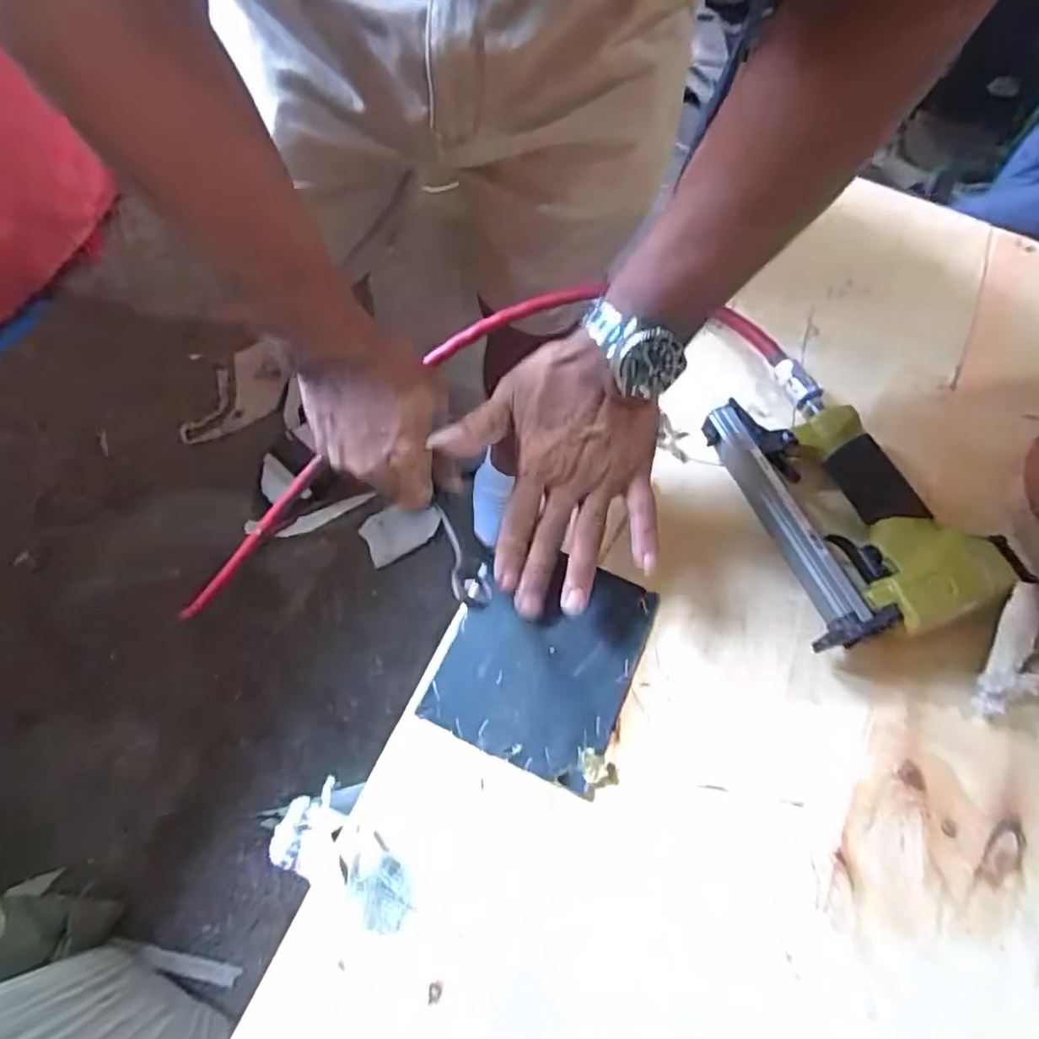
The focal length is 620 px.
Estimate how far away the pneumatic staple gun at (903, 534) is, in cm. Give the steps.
Edges: (731, 400), (857, 644)
True size ≈ 19.5 cm
Size in the image = sqrt((857 - 731)^2 + (644 - 400)^2) = 275 px
Depth = focal length * true size / size in the image = 620 * 19.5 / 275 = 44.0 cm
